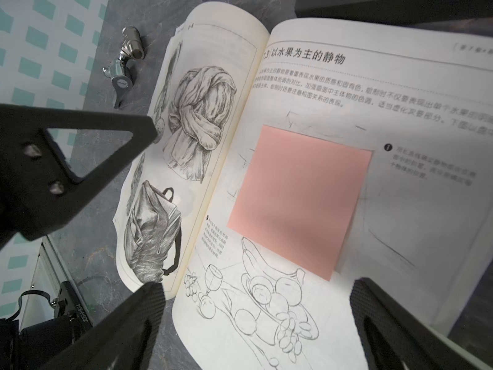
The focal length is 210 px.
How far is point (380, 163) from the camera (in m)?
0.128
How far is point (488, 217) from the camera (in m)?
0.104
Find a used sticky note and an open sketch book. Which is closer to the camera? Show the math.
Used sticky note: pixel (298, 198), depth ≈ 15.3 cm
Open sketch book: pixel (414, 96), depth ≈ 12.2 cm
Compare the depths: 12.2 < 15.3
Closer to the camera: open sketch book
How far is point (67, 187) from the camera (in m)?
0.122
